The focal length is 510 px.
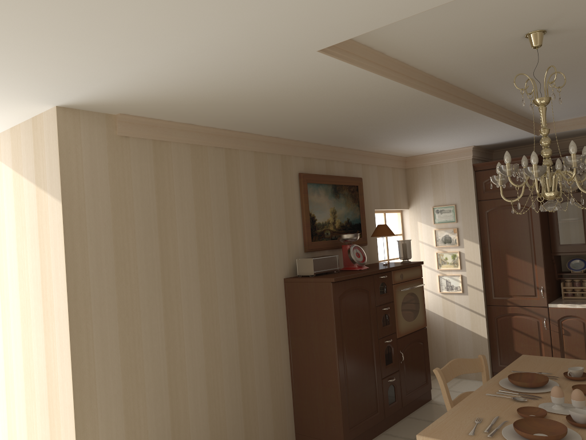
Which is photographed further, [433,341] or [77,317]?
[433,341]

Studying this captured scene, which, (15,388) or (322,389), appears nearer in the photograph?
(15,388)

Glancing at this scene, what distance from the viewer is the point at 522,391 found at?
8.74 ft

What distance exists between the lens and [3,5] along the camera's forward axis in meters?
1.65

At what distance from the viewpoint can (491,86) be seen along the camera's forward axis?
347 centimetres

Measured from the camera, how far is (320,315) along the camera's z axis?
3.91 metres

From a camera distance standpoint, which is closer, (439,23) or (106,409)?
(439,23)

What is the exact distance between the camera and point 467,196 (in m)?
5.46

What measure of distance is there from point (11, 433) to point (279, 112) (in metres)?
2.74

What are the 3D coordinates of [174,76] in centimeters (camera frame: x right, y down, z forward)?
(-58, -70, 247)

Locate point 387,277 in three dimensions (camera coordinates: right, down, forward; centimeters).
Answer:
(83, 50, 446)

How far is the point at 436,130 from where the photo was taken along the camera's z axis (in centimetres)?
438

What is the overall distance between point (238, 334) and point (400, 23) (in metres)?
2.41

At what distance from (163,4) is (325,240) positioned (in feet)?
10.1

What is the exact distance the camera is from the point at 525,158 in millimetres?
2709

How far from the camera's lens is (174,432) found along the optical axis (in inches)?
127

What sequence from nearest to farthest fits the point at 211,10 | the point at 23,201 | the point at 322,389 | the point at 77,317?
the point at 211,10 < the point at 77,317 < the point at 23,201 < the point at 322,389

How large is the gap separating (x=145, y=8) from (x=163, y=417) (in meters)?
2.45

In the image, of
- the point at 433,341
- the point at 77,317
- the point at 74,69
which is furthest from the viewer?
the point at 433,341

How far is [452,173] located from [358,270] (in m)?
1.91

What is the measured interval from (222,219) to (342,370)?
1.45 meters

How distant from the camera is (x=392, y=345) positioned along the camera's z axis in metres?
4.44

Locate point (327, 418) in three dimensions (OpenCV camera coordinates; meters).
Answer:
(0.26, 1.52, 3.89)
